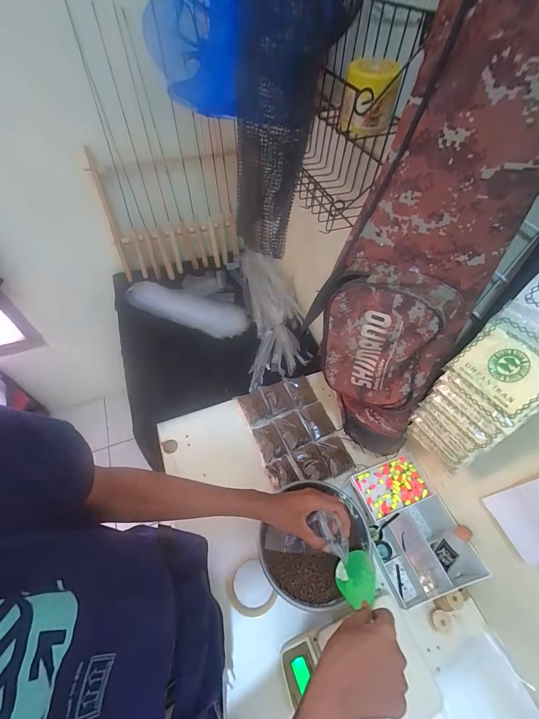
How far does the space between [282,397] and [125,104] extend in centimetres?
82.5

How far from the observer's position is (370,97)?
363 mm

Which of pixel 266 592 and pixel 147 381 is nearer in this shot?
pixel 266 592

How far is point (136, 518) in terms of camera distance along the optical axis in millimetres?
419

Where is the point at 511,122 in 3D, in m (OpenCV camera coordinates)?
(0.189, -0.185, 0.236)

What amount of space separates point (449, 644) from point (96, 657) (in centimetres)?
60.5

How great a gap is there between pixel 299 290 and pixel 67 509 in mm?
855

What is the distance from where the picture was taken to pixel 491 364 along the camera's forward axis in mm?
352

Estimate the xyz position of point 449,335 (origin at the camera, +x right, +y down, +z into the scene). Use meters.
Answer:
(0.222, -0.029, 0.373)

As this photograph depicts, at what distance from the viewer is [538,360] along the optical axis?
0.325 metres

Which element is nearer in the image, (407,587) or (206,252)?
(407,587)

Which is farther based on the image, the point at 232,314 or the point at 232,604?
the point at 232,314

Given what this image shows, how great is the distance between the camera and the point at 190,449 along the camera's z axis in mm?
729

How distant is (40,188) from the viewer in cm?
97.1

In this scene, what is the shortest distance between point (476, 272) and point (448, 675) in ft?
2.161

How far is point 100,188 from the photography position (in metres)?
0.845

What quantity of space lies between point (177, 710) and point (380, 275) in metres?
0.547

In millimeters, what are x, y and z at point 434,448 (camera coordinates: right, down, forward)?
(267, 144, 492)

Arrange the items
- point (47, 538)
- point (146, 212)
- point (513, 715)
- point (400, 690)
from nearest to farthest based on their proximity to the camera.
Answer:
point (47, 538), point (400, 690), point (513, 715), point (146, 212)

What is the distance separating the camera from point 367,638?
35.3 centimetres

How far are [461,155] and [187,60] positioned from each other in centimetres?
66.6

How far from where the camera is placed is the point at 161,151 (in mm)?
832

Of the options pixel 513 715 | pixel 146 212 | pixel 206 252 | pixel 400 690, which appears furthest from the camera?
pixel 206 252
